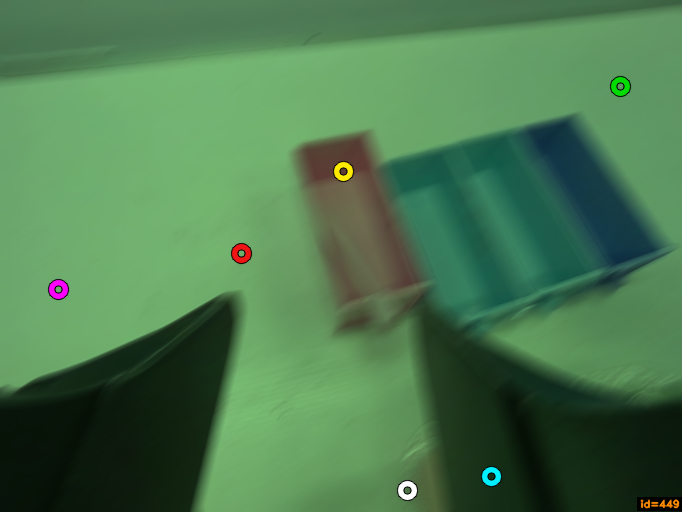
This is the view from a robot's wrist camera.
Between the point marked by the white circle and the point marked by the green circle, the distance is 0.571m.
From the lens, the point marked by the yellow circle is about 0.443m away.
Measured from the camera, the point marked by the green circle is 0.555m away.
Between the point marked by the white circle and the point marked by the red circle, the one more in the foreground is the point marked by the white circle.
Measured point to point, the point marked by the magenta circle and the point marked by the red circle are 0.176m apart.
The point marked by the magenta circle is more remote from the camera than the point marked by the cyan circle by 0.324m.
